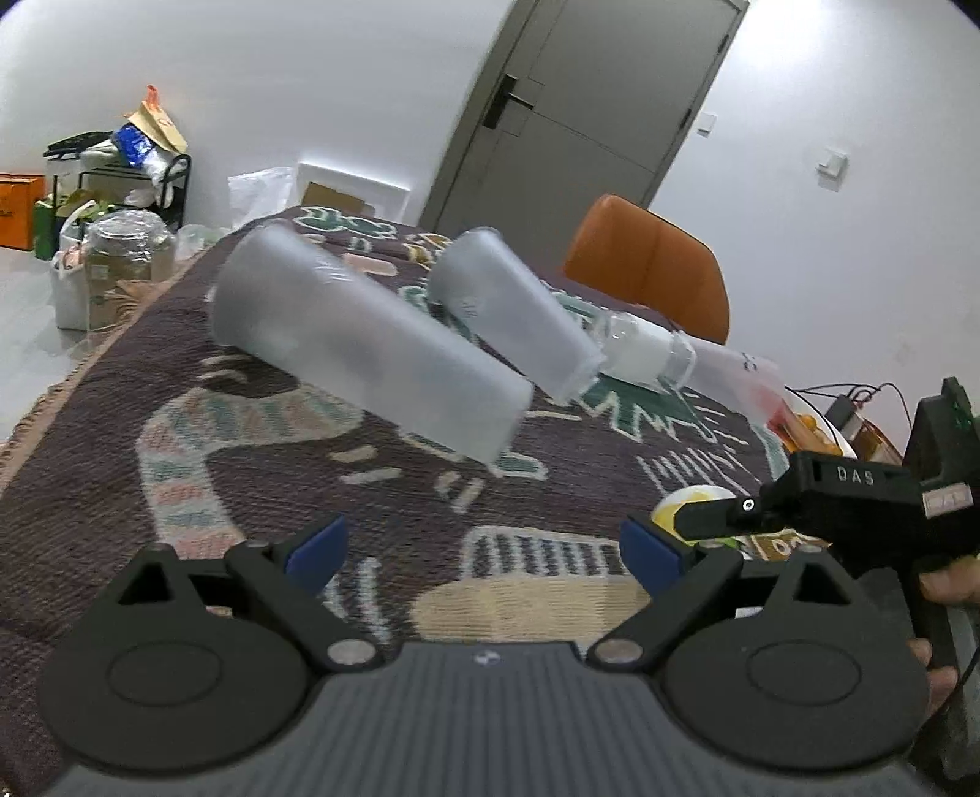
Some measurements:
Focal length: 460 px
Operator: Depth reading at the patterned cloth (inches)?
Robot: approx. 7.4 inches
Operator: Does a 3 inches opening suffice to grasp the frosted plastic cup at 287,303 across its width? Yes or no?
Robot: yes
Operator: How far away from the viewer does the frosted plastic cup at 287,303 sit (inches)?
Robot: approx. 8.8 inches
